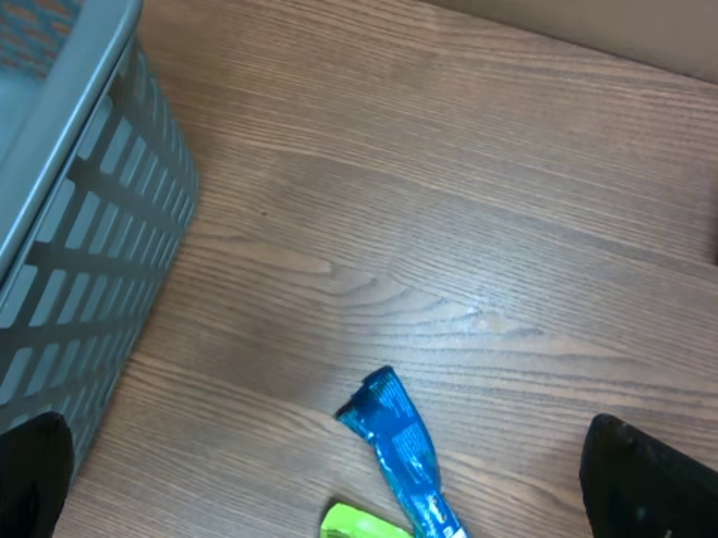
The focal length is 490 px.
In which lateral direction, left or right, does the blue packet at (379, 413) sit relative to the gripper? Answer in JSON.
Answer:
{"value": "right"}
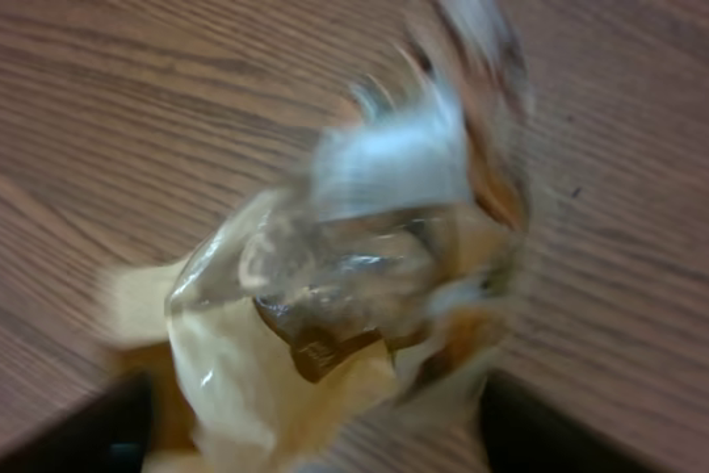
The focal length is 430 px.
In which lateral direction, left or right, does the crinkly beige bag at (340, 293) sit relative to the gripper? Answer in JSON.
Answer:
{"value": "right"}
